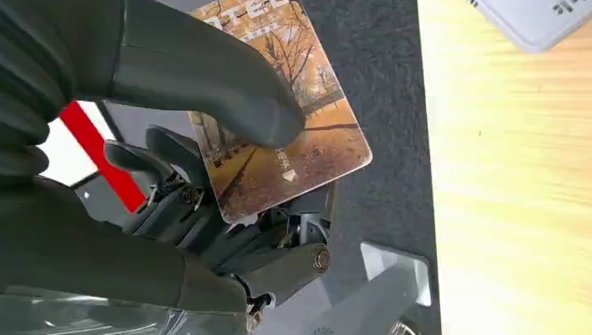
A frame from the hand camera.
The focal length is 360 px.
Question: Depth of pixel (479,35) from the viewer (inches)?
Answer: 11.1 inches

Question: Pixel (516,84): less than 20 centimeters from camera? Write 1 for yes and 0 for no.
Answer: 0

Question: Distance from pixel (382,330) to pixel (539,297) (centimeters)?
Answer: 125.7 centimeters

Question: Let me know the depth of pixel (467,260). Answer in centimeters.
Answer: 39.5 centimeters

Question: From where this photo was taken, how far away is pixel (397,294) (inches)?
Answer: 62.6 inches

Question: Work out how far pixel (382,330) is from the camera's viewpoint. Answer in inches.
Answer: 58.5 inches

